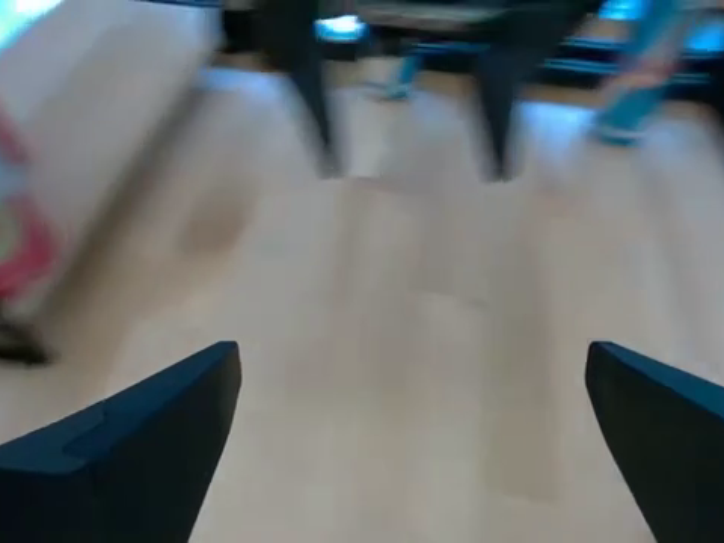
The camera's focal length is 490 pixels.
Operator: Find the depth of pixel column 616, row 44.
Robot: 0.527 m
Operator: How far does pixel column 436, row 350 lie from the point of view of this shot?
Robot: 0.321 m
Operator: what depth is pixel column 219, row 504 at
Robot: 0.260 m
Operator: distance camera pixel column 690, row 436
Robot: 0.076 m
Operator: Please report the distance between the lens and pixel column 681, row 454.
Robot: 0.077 m
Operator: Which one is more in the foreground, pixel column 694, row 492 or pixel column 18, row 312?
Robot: pixel column 694, row 492
